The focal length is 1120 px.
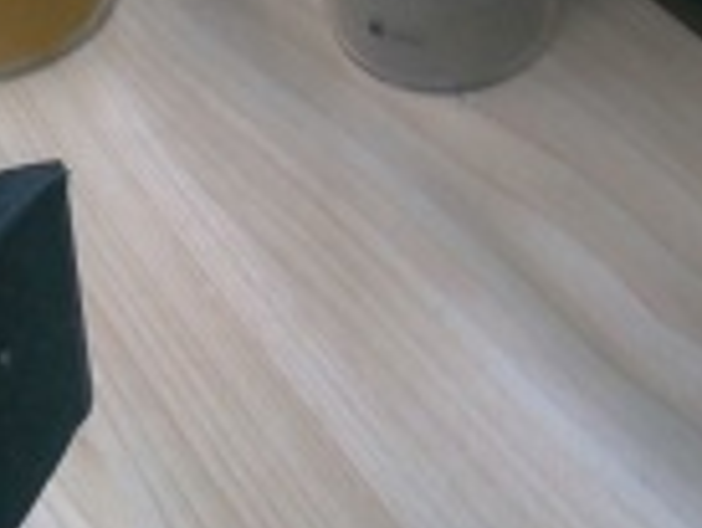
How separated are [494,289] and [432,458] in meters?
0.039

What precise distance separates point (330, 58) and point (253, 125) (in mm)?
26

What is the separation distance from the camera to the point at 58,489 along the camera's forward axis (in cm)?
22.7

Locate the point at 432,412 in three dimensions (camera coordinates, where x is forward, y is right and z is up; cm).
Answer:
(22.9, 1.7, -2.9)

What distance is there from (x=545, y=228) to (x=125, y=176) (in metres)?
0.096

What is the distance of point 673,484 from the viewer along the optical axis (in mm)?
218

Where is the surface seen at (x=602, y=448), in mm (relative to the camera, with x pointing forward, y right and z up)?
(223, 50, -36)

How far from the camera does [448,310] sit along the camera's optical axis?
0.238 meters

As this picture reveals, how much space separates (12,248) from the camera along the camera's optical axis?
3.16 inches

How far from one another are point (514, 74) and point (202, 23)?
0.079 metres

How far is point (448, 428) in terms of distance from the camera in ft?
0.744

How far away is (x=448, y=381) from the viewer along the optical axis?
231 mm

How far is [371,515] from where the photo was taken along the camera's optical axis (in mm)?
220

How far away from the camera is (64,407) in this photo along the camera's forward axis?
3.57 inches

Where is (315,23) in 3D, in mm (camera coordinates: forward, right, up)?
(278, -9, 61)

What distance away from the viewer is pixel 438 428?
22.7 cm
